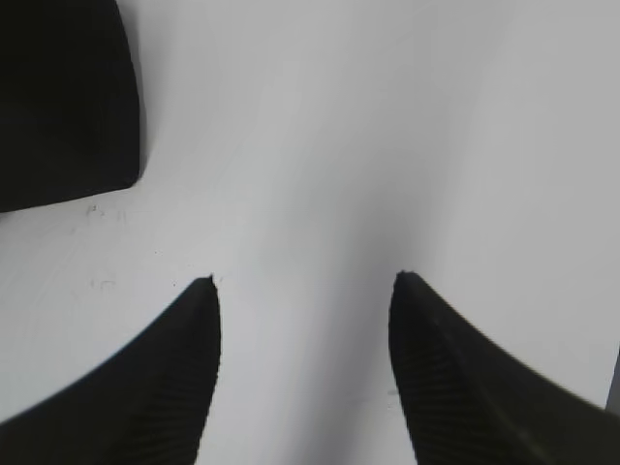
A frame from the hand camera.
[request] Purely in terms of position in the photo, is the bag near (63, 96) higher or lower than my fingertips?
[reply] higher
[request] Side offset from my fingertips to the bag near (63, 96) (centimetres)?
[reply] 14.4 cm left
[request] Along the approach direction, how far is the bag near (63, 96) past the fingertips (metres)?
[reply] 0.198 m
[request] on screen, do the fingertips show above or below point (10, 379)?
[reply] above
